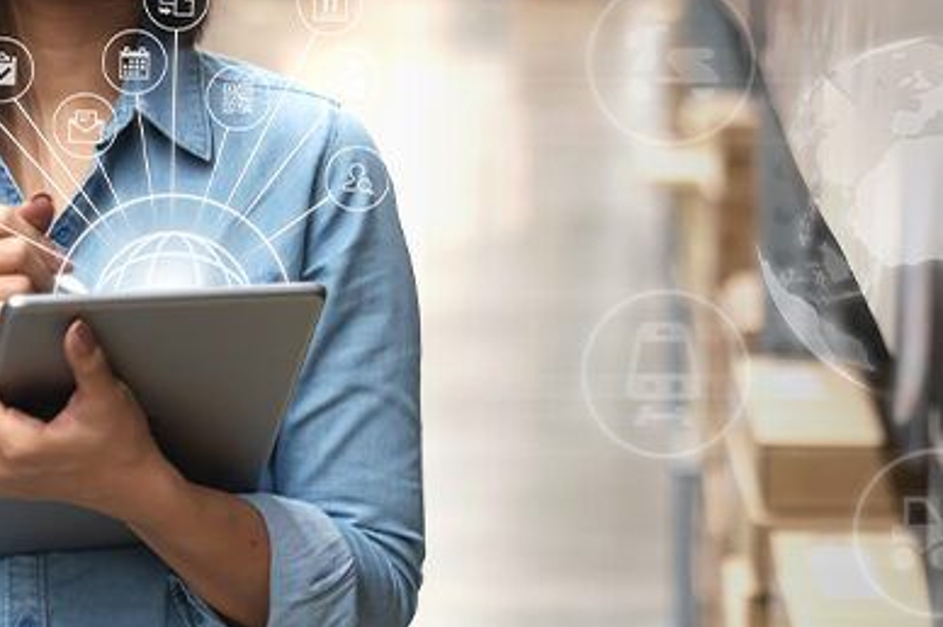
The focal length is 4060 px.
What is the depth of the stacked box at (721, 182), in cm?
380.5
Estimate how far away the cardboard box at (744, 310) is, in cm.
365.3
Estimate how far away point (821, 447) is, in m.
3.123
